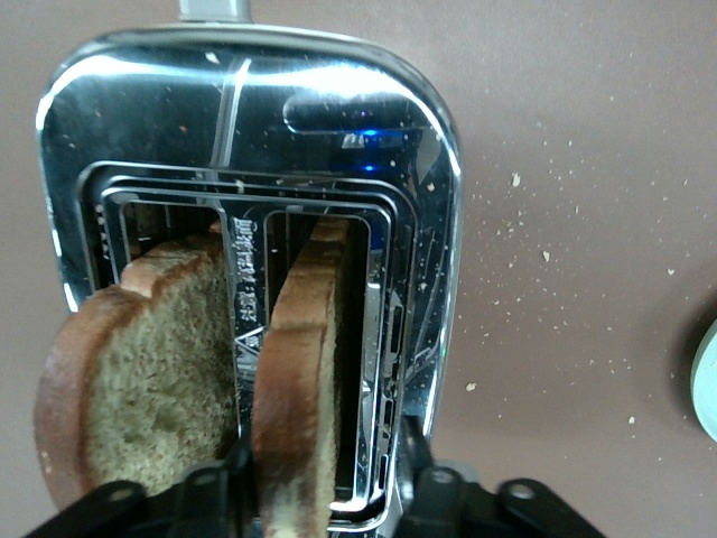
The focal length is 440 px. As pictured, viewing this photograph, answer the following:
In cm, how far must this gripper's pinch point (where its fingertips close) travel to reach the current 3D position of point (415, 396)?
3.6

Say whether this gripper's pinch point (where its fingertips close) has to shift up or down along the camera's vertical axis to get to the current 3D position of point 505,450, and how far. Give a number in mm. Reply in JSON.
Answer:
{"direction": "down", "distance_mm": 107}

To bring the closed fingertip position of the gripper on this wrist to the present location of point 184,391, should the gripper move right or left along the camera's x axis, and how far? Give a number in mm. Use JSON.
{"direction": "left", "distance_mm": 61}

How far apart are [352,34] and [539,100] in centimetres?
13.3

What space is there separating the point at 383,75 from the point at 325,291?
0.070 metres

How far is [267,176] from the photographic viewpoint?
142 mm

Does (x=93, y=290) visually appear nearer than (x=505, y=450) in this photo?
Yes

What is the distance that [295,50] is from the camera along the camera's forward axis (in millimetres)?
129

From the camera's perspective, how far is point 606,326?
356mm

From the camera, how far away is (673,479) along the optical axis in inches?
16.36

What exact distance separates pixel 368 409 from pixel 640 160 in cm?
26.9

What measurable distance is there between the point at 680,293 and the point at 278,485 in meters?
0.352

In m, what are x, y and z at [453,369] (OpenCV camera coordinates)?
(0.080, 0.084, 0.383)

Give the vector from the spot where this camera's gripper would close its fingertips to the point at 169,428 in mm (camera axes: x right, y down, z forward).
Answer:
(-65, -2, 5)

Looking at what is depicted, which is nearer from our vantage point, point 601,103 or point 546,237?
point 601,103

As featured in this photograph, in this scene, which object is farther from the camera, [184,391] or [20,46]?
[20,46]

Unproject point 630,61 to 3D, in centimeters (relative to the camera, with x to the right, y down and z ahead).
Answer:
(17.5, -13.9, 28.1)

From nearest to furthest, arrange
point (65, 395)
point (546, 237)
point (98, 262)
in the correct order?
point (65, 395), point (98, 262), point (546, 237)

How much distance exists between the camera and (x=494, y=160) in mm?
311

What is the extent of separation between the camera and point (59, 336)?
0.133m

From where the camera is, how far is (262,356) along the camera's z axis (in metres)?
0.127

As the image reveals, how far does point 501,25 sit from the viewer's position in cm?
27.8

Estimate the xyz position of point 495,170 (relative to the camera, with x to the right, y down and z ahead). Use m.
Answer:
(0.097, -0.075, 0.314)

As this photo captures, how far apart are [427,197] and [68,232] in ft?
0.426

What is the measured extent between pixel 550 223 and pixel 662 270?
0.099 metres

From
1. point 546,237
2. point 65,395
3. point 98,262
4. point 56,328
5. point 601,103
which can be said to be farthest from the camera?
point 56,328

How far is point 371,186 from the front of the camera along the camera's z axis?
5.56 inches
